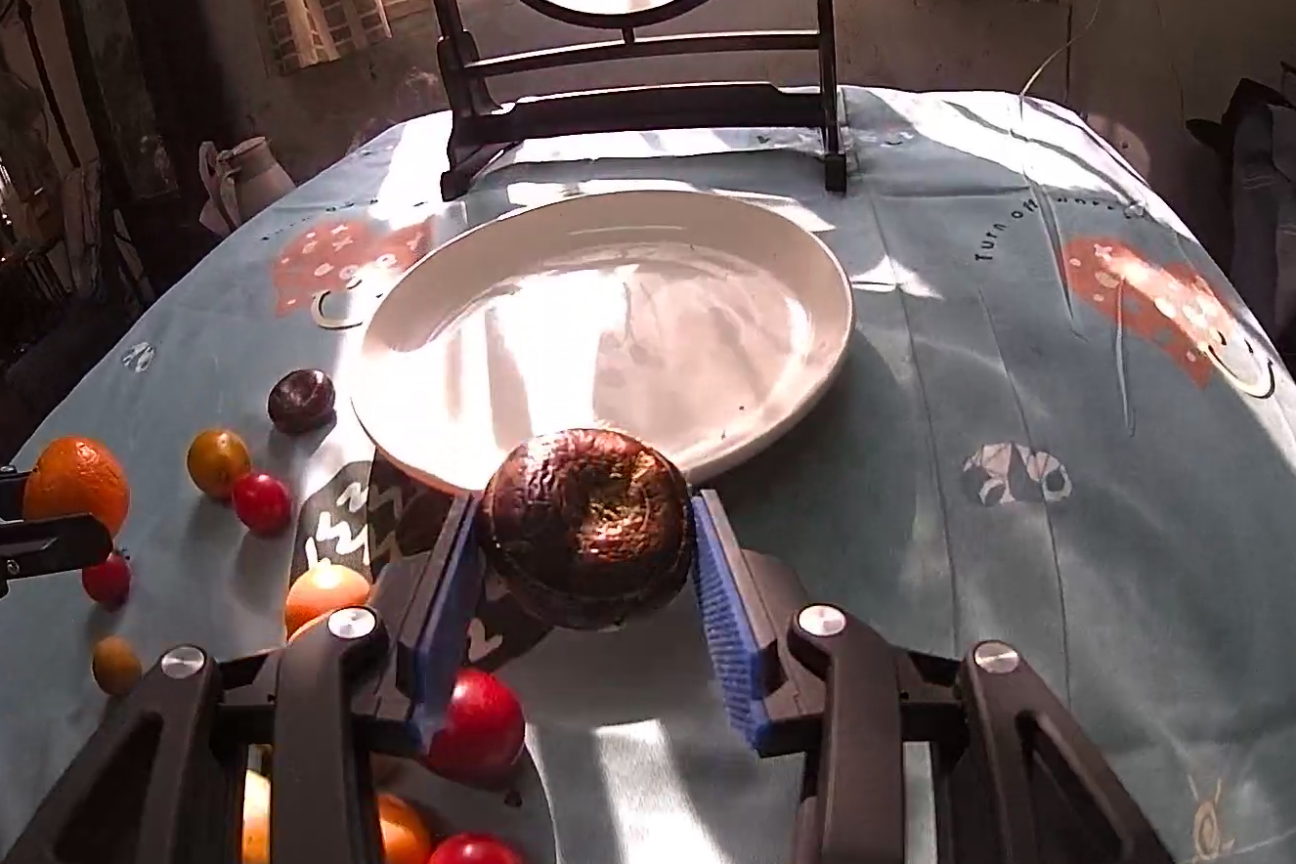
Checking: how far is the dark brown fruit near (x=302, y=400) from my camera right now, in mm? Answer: 311 mm.
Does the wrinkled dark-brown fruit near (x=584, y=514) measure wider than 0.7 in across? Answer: Yes.
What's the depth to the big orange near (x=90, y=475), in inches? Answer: The camera is 5.9 in from the big orange near (x=90, y=475).
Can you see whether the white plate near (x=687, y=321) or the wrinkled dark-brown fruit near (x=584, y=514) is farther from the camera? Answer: The white plate sits farther back.
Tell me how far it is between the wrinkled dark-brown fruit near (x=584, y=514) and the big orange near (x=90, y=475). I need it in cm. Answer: My estimate is 17.5 cm.
